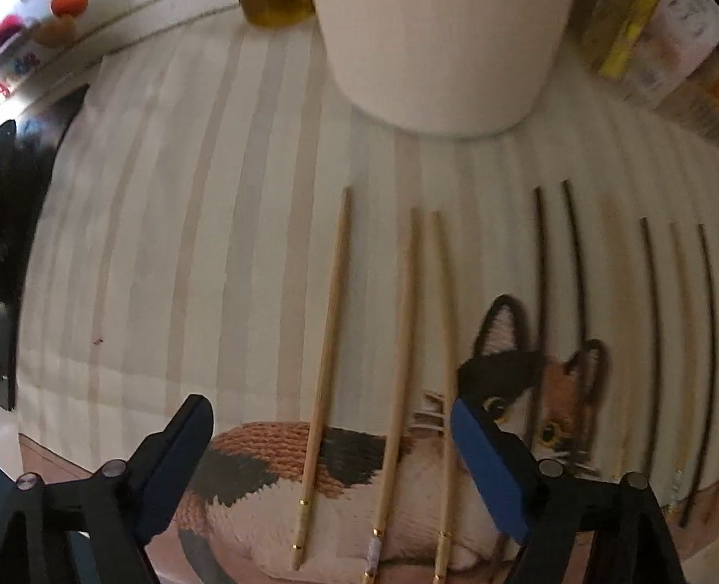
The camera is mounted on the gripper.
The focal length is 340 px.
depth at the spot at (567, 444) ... 6.1 inches
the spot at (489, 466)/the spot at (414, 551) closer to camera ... the spot at (489, 466)
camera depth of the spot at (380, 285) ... 7.1 inches
